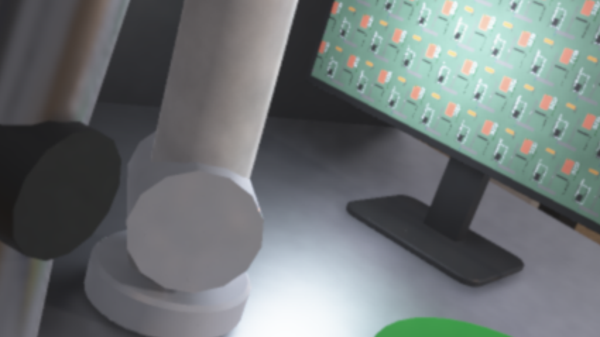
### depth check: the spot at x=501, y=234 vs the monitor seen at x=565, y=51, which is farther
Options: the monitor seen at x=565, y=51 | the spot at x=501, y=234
the spot at x=501, y=234

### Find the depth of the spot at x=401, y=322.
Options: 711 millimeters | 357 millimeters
711 millimeters

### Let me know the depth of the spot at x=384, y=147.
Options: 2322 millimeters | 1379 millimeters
1379 millimeters

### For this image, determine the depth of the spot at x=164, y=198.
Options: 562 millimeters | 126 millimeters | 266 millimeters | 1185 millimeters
562 millimeters

